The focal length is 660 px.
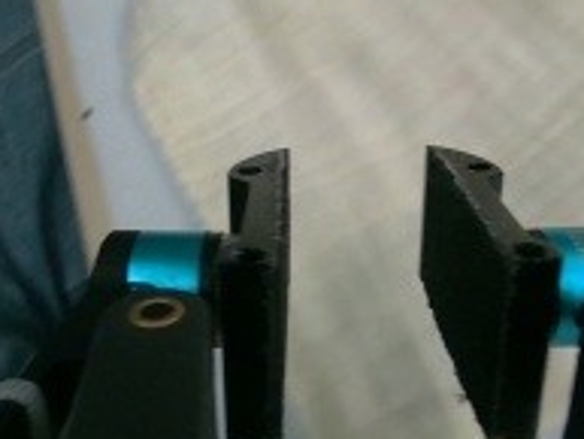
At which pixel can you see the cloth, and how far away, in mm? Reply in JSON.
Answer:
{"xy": [497, 1], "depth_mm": 192}

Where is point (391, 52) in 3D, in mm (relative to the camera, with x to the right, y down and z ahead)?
(29, -48, 188)

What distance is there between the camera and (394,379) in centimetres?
14.3

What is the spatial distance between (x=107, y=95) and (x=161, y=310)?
14.1 centimetres

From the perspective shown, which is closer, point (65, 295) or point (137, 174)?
point (137, 174)

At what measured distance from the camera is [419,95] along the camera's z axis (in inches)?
7.05

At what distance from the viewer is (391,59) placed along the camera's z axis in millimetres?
187

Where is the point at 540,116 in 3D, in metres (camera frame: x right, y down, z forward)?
(0.065, -0.027, 0.170)

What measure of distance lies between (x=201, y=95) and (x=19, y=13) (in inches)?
7.72

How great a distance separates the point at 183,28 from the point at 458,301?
0.486 feet

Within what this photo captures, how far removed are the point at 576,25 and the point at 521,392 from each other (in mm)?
141

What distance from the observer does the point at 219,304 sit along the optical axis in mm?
77

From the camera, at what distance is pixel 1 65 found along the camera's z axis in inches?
12.62

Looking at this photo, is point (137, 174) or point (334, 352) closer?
point (334, 352)

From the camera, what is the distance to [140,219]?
0.173 meters

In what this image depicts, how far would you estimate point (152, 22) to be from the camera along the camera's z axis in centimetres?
20.9

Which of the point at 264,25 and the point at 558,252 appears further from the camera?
the point at 264,25

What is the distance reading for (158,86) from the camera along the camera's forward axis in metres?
0.195
